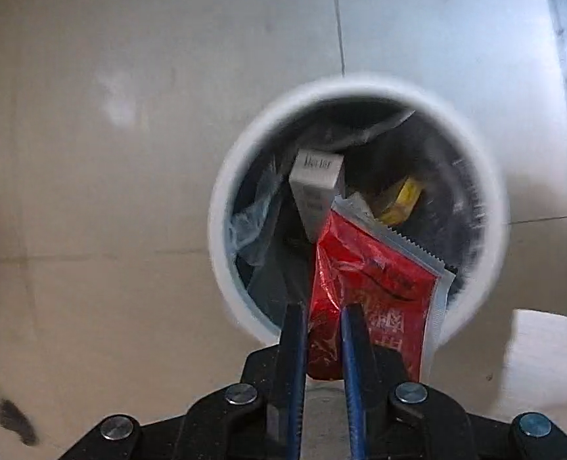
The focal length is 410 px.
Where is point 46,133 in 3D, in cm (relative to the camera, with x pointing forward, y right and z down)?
(58.2, -40.5, -15.5)

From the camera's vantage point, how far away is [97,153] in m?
0.581

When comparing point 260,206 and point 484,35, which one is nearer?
point 260,206

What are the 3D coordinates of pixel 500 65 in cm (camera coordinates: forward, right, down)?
(52.7, 33.9, -25.9)

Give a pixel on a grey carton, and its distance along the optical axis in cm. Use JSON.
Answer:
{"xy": [315, 184], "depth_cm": 37.5}

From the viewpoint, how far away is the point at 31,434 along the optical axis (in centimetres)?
66.8

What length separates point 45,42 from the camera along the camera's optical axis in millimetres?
561

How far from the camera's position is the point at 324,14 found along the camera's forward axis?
0.534 meters

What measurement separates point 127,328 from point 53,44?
502 millimetres

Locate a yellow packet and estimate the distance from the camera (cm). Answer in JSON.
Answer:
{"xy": [401, 201], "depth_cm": 42.3}

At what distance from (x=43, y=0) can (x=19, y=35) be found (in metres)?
0.078

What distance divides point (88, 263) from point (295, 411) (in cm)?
61.9

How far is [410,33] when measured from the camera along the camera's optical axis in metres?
0.530

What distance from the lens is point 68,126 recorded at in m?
0.578

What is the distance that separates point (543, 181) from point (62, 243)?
80.1 cm

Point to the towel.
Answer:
(562, 354)

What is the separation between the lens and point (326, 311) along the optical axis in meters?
0.127

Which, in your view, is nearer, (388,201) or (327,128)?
(327,128)

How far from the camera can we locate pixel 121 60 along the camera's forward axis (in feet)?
1.835

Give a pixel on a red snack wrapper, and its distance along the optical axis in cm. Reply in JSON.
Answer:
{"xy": [374, 289], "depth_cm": 13.2}

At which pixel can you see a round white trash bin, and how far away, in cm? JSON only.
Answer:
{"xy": [225, 184], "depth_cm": 31.1}
